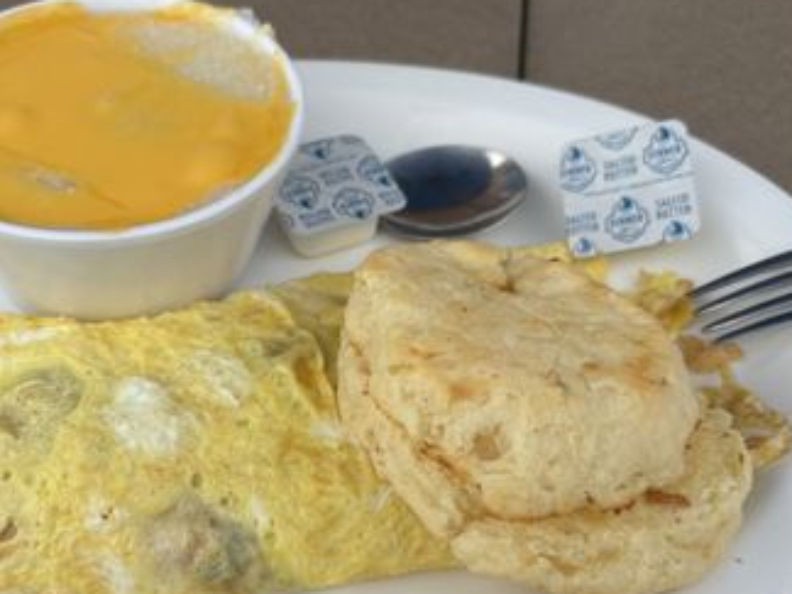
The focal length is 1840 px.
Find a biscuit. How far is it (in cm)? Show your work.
Pixel: (507, 385)
Endpoints: (343, 336), (688, 438)
Apparent size = √((688 - 343)² + (438 - 336)²) = 360 px
Real size ≈ 8.4 cm
Distance from the camera = focal length × real size / apparent size = 1840 × 8.4 / 360 = 42.9 cm
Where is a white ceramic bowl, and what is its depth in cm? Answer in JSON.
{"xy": [116, 253], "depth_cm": 48.6}
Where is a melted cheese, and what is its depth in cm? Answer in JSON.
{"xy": [96, 116], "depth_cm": 50.6}
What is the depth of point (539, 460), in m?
0.42
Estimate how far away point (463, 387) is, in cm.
42.1
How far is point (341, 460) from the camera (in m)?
0.47
